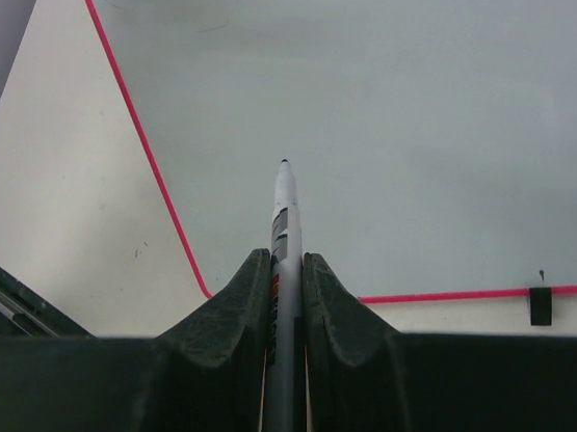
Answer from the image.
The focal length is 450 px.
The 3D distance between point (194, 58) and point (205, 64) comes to 0.009 m.
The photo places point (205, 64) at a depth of 0.323 m.
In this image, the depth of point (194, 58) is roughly 0.323 m.
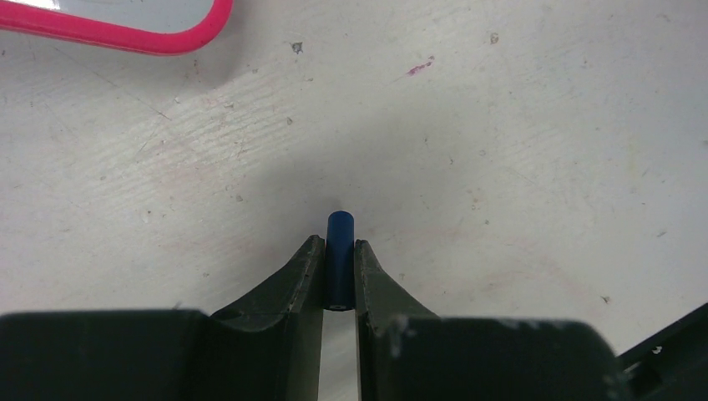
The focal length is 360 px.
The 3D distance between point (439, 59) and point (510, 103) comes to 0.042 m.
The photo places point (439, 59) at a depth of 0.168 m.
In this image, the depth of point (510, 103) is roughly 0.177 m.
